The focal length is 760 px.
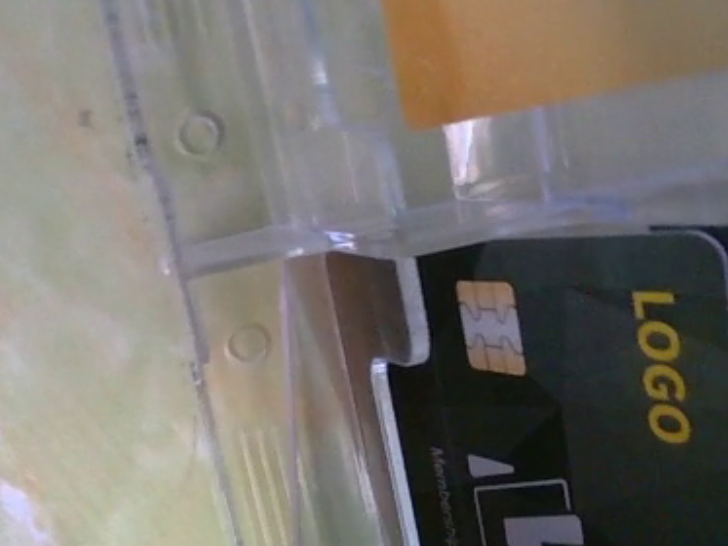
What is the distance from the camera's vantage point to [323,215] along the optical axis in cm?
13.3

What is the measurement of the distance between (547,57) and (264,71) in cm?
5.8

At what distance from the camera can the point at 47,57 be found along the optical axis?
12.1cm

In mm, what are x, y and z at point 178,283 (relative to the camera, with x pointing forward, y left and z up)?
(130, 32, -2)

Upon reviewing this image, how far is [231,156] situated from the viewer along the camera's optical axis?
12.8cm

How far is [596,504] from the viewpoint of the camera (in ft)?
0.306

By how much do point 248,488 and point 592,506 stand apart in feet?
0.216

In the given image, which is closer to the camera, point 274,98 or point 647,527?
point 647,527

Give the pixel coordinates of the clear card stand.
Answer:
(239, 121)

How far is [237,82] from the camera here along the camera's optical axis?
0.127m

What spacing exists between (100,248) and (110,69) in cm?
3.0

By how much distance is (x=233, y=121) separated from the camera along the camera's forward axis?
5.03 inches

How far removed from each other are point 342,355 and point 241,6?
0.062 metres

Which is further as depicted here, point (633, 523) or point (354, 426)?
point (354, 426)

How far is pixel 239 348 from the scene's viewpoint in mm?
133

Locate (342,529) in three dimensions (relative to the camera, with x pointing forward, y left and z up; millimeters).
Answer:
(140, 4, -48)

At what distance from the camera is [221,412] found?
5.28 inches
